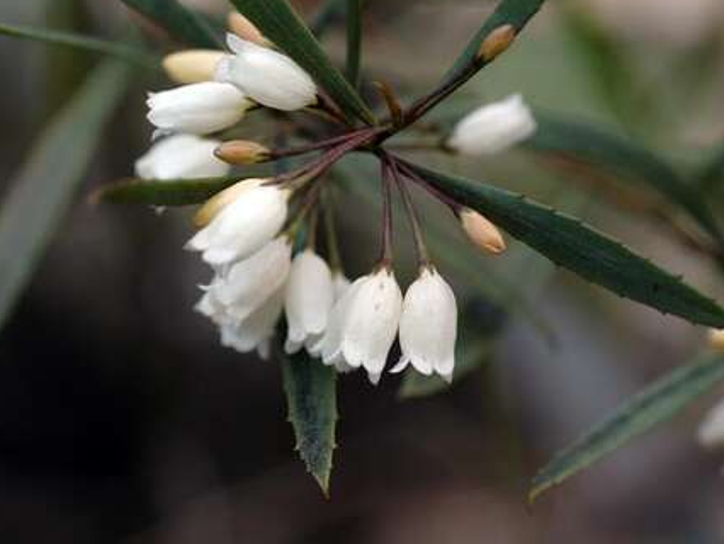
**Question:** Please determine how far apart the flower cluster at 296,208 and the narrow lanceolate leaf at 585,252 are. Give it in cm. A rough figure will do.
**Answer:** 2 cm

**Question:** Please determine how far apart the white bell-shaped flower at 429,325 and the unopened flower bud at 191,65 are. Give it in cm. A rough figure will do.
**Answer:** 3 cm

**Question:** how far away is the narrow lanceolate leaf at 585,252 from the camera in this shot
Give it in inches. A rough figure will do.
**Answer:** 5 in

